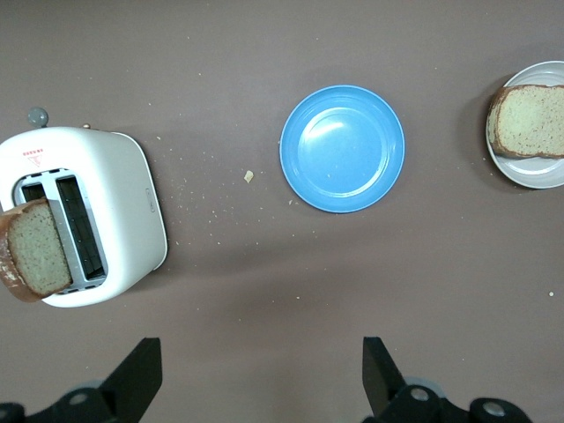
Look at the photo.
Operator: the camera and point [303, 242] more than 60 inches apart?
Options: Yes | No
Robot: No
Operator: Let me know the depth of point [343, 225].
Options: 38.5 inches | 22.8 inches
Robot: 22.8 inches
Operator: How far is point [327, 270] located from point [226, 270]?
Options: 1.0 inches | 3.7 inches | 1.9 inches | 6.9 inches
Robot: 6.9 inches
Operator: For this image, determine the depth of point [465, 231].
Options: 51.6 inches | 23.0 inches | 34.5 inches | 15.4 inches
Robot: 23.0 inches
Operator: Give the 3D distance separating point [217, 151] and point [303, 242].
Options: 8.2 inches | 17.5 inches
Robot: 8.2 inches
